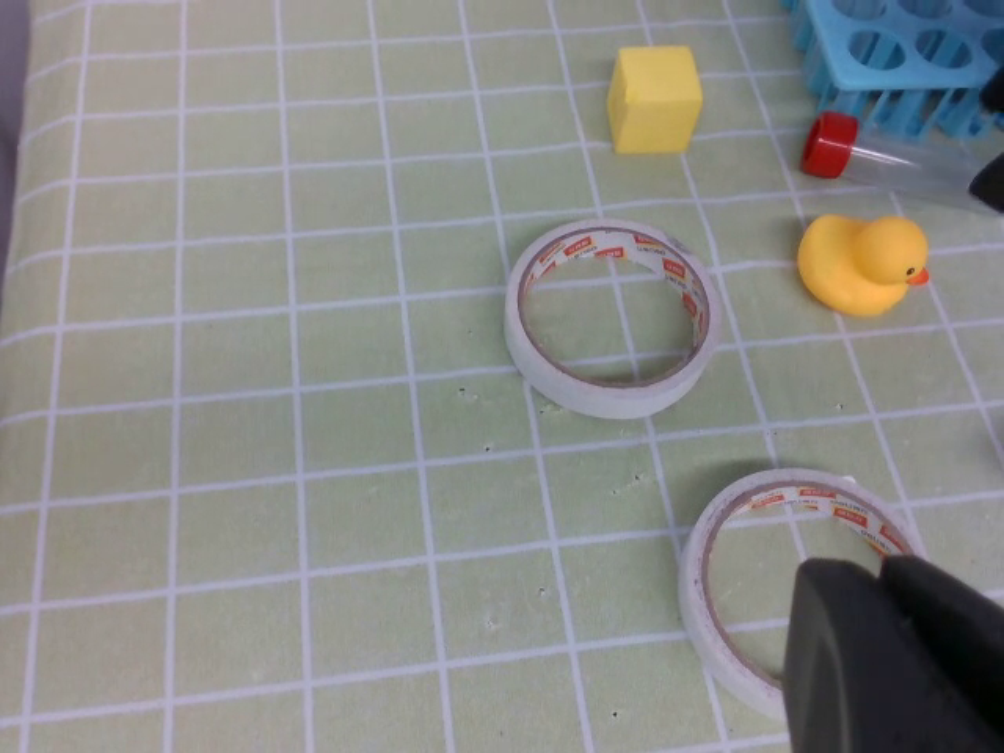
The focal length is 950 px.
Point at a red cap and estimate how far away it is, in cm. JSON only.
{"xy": [832, 140], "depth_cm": 50.0}
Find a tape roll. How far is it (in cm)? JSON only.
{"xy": [593, 239], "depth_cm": 47.5}
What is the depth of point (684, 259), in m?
0.463
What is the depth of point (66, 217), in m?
0.478
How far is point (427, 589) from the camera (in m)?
0.392
